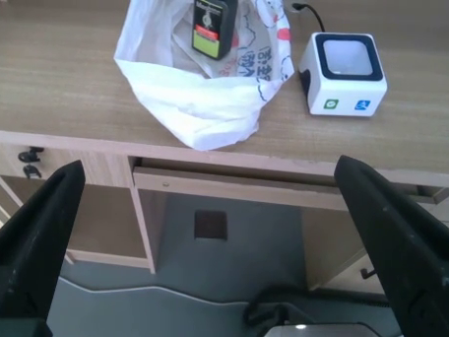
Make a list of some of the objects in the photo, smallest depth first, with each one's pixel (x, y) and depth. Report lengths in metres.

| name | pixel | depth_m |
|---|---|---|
| white plastic bag | [207, 103] | 0.411 |
| black bottle | [214, 21] | 0.494 |

